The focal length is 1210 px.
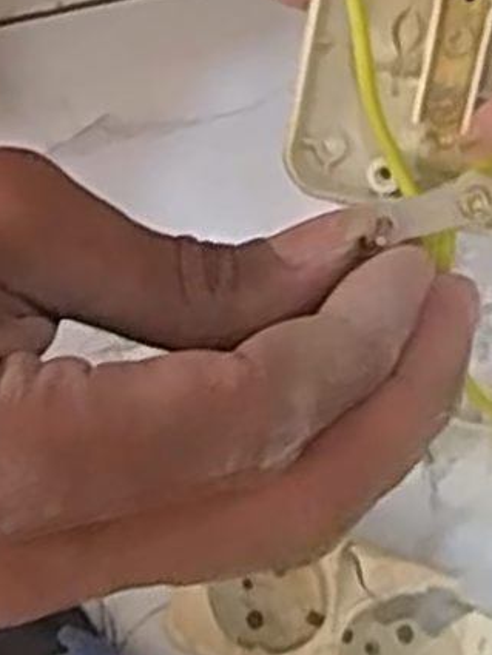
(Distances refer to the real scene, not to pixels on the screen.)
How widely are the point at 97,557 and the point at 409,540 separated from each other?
0.246m

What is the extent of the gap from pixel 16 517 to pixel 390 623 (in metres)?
0.254

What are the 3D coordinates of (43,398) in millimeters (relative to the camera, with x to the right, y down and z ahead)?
(-29, 10, 176)

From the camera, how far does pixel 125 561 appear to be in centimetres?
19.2

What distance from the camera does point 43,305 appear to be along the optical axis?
20.3 cm

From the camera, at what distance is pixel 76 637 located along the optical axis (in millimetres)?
399

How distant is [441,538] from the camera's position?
424 mm

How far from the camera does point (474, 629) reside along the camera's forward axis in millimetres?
390

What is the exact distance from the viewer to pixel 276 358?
18.7 centimetres

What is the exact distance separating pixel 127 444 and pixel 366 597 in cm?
23.1

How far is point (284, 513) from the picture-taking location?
196 mm

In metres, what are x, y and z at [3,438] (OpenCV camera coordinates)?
(-0.034, 0.016, 0.173)

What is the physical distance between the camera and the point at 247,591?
408 mm

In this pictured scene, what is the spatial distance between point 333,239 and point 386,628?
0.221m

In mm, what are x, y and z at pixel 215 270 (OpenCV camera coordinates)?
(-5, -10, 212)

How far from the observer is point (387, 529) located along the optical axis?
0.421 metres
